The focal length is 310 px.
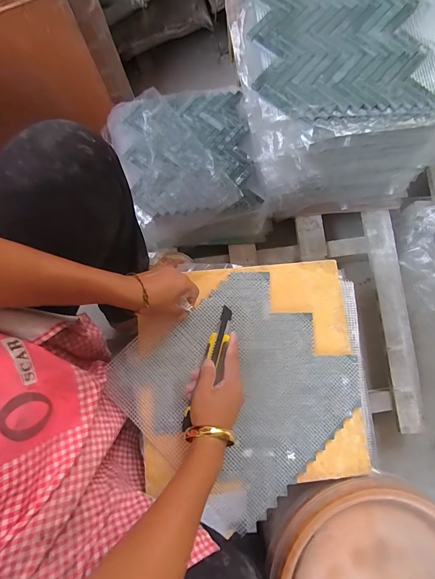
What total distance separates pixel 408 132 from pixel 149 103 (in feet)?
1.766

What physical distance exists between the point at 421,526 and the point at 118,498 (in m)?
0.398

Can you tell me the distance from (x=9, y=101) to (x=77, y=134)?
528 millimetres

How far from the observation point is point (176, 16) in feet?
2.679

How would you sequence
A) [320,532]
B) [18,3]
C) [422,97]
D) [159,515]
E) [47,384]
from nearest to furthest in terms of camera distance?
[159,515] → [47,384] → [320,532] → [422,97] → [18,3]

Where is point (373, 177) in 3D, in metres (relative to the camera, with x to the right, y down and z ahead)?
(0.320, -0.225, 0.632)

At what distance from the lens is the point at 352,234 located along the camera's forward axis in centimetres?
78.5

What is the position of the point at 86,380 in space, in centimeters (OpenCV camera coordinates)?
(-16.1, 11.5, 39.2)

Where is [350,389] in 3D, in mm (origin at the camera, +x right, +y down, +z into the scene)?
(199, 151, 443)

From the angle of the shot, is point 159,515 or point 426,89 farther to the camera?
point 426,89

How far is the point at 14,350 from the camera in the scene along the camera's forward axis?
13.52 inches

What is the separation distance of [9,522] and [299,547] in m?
0.334

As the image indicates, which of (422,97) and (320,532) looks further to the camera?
(422,97)

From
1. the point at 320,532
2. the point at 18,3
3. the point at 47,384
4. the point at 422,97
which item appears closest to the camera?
the point at 47,384

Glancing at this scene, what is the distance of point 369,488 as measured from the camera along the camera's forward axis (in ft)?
1.292

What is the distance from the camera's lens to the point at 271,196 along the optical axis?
2.203 ft

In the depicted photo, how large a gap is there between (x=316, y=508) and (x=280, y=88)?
0.614m

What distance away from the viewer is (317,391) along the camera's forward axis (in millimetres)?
446

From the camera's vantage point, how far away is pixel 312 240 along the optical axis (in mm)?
776

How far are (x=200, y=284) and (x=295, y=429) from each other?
26.6cm

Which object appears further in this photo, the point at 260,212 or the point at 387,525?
the point at 260,212

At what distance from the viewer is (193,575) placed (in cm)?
31.6

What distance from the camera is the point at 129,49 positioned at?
33.40 inches
